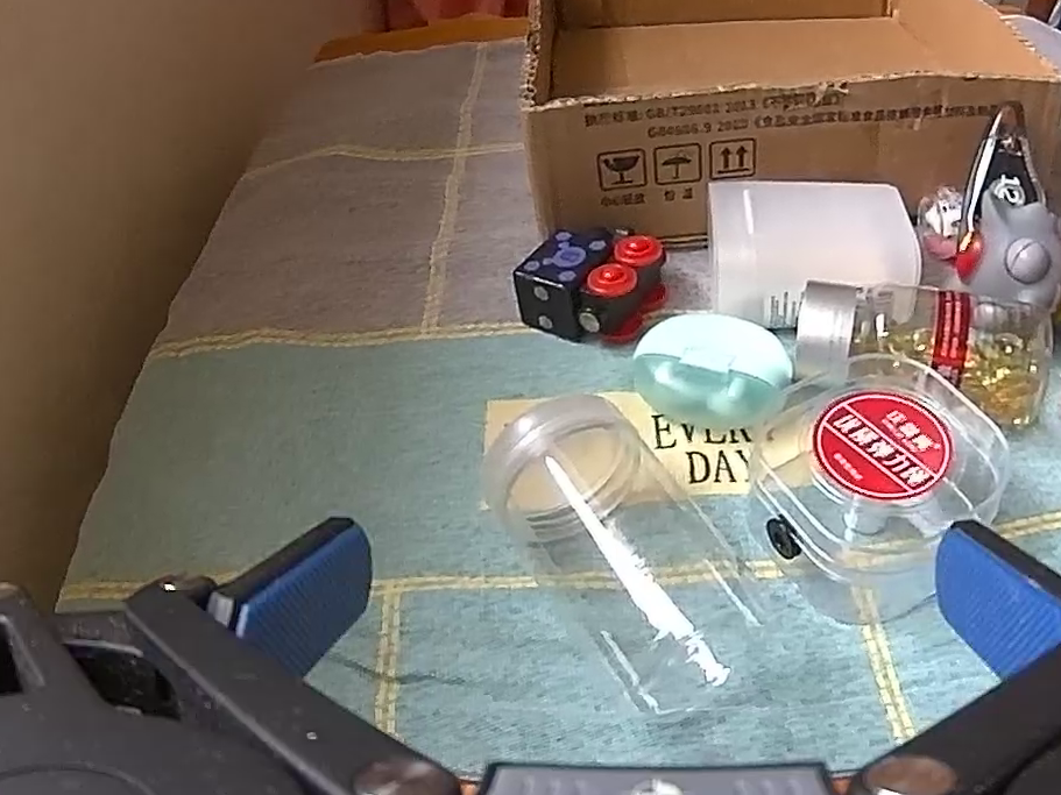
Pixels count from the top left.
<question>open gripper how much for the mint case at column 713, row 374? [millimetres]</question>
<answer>About 58mm.</answer>
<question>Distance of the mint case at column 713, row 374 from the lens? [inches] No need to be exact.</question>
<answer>About 12in.</answer>
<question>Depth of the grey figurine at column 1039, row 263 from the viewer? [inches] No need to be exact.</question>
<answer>About 12in.</answer>
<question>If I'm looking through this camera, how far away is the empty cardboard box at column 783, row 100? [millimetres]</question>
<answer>About 353mm.</answer>
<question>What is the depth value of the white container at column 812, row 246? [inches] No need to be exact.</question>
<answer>About 13in.</answer>
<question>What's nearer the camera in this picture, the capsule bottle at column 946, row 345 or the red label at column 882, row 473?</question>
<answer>The red label.</answer>
